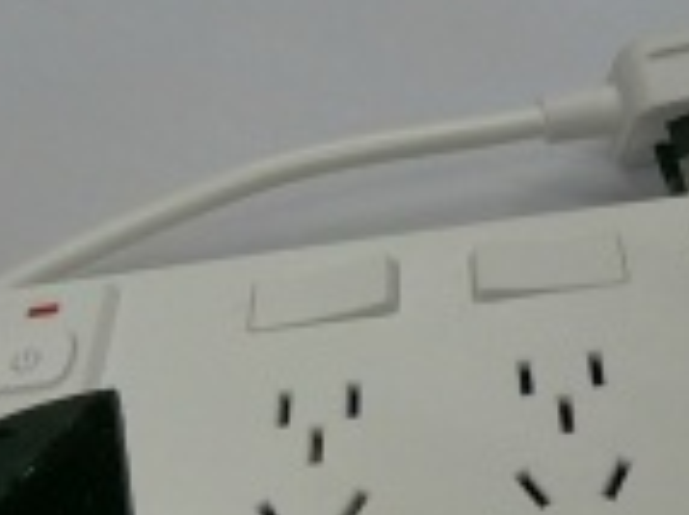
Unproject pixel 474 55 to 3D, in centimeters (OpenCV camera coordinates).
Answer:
(3.7, -5.6, 29.6)

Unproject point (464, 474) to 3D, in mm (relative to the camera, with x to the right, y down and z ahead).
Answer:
(20, 36, 172)

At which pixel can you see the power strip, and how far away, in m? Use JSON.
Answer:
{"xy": [566, 435], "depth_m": 0.172}

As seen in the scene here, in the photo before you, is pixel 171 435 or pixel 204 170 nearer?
pixel 171 435

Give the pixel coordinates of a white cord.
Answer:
(209,204)

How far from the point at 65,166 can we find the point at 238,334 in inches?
4.62

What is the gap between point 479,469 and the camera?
0.172 m

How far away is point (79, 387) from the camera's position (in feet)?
0.669

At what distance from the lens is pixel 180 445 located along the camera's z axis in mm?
191

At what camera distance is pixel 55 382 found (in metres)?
0.207

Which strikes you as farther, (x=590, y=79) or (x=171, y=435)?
(x=590, y=79)

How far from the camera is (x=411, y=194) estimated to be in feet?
0.854

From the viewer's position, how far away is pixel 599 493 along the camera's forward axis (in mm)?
163

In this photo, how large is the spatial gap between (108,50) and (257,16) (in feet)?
0.153

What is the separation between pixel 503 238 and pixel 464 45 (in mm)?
107

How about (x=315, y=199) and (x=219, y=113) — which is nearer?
(x=315, y=199)

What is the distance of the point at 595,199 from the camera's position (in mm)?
244

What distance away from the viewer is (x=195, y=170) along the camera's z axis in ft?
0.942

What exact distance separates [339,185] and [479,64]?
0.056m
